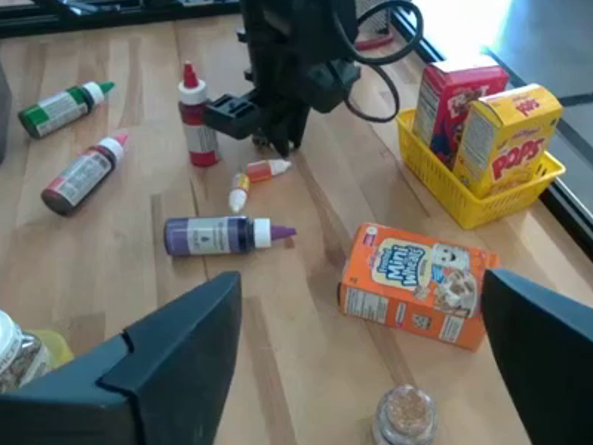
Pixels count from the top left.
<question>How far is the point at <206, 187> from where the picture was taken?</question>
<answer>about 20.8 in</answer>
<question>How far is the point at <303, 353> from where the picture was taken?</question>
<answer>about 15.6 in</answer>
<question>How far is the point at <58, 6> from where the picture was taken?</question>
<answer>about 29.6 in</answer>
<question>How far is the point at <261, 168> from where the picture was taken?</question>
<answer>about 20.6 in</answer>
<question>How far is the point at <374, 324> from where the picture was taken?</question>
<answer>about 16.2 in</answer>
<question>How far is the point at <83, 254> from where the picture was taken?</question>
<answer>about 18.5 in</answer>
